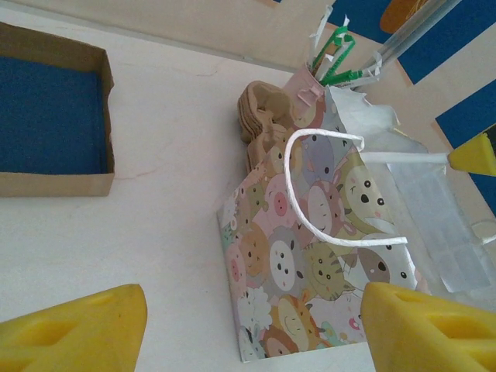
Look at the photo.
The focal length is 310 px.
(1) Going by the picture alone, is the printed bag at pixel (x=297, y=284) up or down from the blue board at pixel (x=52, y=127)? One word.
Solution: down
(2) Does a 0.21m forward stroke of the gripper carry the fingertips past the printed bag at pixel (x=297, y=284)? Reply YES or NO.
Solution: YES
(3) The blue board at pixel (x=52, y=127) stays where it is. Does the printed bag at pixel (x=297, y=284) need to be moved left or right to reach it?
Solution: left
(4) Would the gripper's fingertips stop short of the blue board at pixel (x=52, y=127) on a forward move of 0.1m? Reply YES or NO.
Solution: YES
